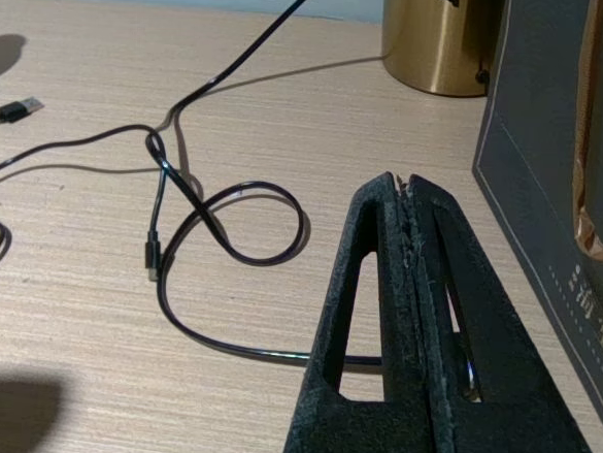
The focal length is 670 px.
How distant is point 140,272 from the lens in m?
0.389

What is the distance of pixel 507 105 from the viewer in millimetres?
376

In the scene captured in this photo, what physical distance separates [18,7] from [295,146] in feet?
1.109

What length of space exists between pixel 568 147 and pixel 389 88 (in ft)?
0.770

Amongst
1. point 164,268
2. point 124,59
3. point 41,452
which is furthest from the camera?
point 124,59

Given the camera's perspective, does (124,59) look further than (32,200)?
Yes

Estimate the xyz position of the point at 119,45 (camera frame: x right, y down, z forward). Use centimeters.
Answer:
(-15.6, -15.5, 58.0)

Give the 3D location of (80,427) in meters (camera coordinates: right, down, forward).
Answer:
(-0.102, 0.093, 0.316)

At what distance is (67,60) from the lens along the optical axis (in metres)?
0.563

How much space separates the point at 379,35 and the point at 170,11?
196 millimetres

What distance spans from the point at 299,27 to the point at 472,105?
0.187 metres

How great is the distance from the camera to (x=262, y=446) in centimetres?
30.6

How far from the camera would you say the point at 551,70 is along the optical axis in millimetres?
319

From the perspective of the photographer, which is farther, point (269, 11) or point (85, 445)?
point (269, 11)

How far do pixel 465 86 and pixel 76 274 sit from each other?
1.033ft

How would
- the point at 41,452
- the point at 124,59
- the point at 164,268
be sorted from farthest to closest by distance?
the point at 124,59, the point at 164,268, the point at 41,452

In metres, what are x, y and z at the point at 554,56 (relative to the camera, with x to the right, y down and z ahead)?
(0.123, -0.083, 0.315)

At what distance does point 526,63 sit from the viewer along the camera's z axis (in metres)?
0.345

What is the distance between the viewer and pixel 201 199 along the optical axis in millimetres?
434

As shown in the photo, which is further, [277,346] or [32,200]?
[32,200]

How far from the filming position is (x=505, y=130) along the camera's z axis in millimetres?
384

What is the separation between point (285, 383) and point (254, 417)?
0.024m

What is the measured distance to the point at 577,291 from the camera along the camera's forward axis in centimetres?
32.4
